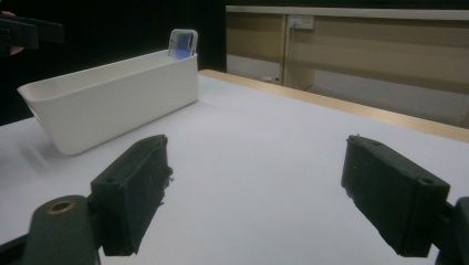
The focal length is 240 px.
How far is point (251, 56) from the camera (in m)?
1.967
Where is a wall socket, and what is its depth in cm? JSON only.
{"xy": [300, 21], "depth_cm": 164.3}
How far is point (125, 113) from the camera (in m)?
0.378
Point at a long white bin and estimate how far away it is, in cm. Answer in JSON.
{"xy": [90, 104], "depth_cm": 33.4}
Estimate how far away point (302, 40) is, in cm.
170.2
